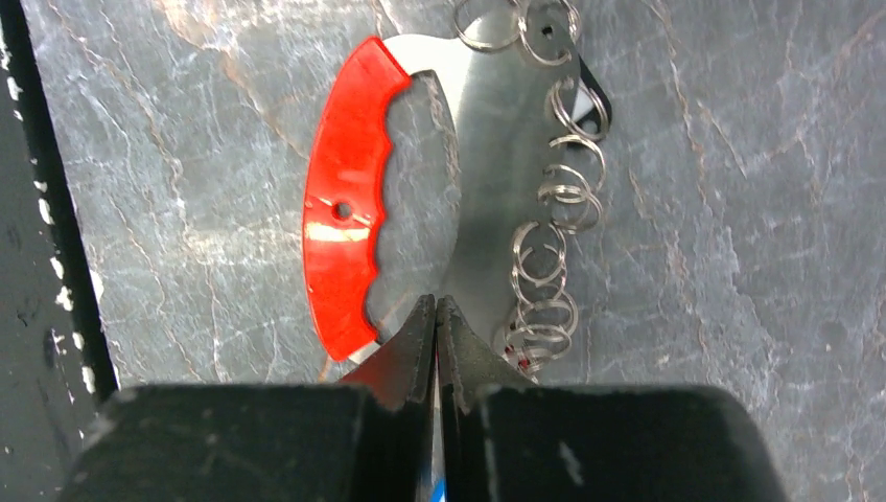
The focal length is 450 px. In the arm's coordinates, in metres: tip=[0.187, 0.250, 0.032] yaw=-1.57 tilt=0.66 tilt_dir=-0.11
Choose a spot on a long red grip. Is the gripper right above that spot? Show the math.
Long red grip: pixel (340, 242)
Spot straight below the gripper: (430, 280)
Error right in the picture ≈ -0.033 m
Error up in the picture ≈ 0.016 m
Picture right, in the arm's axes = (cos(yaw), sin(yaw)) = (cos(-1.57), sin(-1.57)) = (0.001, -1.000)
Picture up, in the arm's axes = (-sin(yaw), cos(yaw)) = (1.000, 0.001)
Move = error right · picture right + error up · picture up = -0.033 · (0.001, -1.000) + 0.016 · (1.000, 0.001) = (0.016, 0.033) m
Goal = tip + move = (0.187, 0.250) + (0.016, 0.033) = (0.203, 0.283) m
Length of the move = √(0.016² + 0.033²) = 0.037 m
Lined up (within 0.02 m)? 0.037 ≥ 0.02, so no
